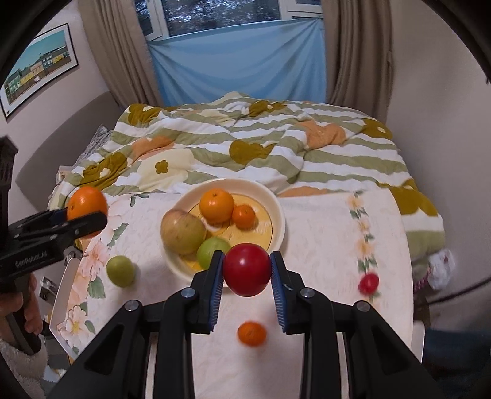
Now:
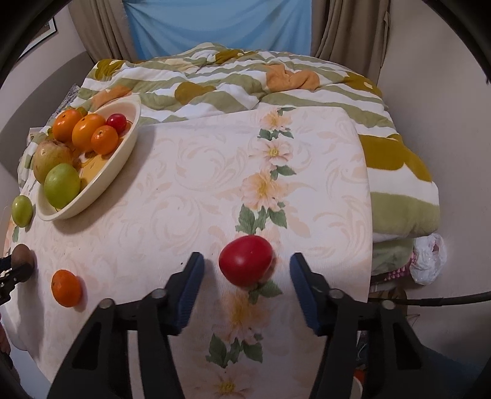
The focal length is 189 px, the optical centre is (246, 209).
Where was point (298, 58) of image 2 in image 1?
[320, 108]
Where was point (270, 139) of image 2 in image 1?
[358, 217]
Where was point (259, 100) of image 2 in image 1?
[304, 159]
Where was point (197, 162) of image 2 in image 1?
[326, 236]
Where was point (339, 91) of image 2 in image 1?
[362, 142]
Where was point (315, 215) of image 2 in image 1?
[387, 257]
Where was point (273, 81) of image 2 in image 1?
[311, 140]
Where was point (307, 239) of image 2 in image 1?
[386, 269]
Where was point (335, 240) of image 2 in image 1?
[397, 267]
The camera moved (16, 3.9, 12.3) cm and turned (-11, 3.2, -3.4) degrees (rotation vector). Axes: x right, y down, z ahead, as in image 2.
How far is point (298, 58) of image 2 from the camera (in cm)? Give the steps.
Same point in image 1: (320, 108)
Lens distortion: too large to triangulate
Estimated depth ≈ 72.5 cm
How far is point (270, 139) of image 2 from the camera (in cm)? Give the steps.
Same point in image 1: (358, 217)
Lens distortion: too large to triangulate
Estimated depth ≈ 18.2 cm
